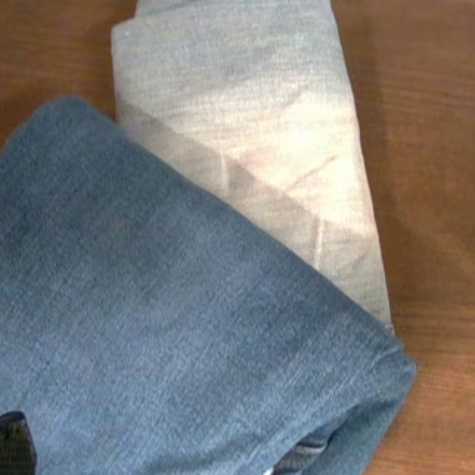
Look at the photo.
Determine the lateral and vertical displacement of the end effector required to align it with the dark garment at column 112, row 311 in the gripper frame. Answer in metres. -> left: 0.074 and down: 0.046
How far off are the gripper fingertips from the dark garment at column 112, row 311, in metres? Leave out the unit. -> 0.151
